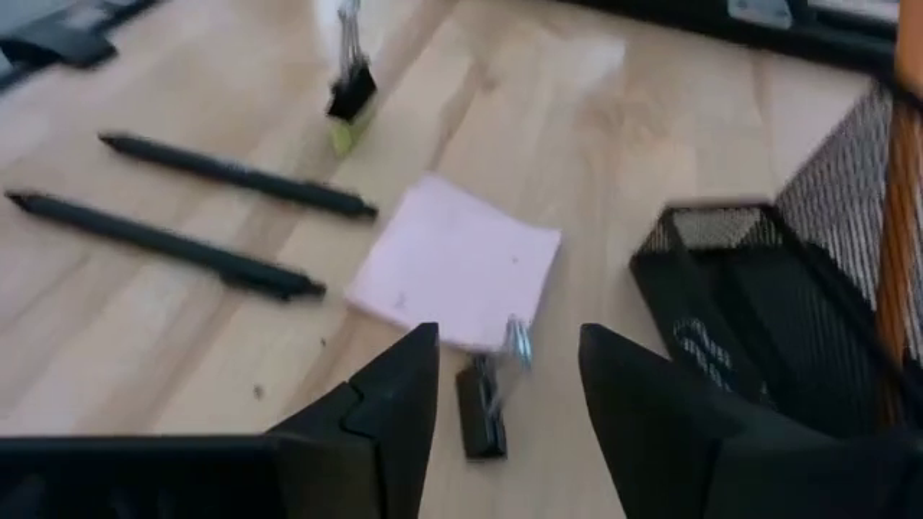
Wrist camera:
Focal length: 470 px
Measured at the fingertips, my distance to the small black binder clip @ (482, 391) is 6 centimeters.
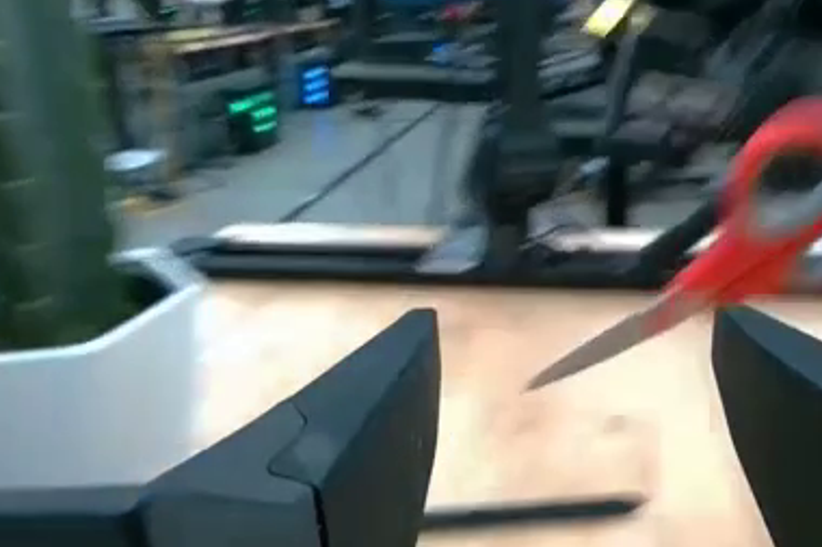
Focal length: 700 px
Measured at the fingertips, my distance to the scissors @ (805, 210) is 15 centimeters.
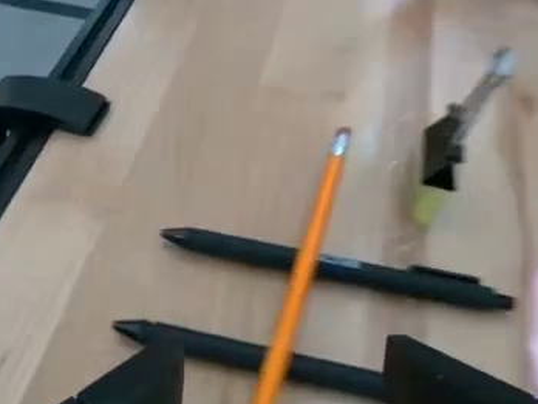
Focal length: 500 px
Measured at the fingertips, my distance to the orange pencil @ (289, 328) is 7 centimeters.
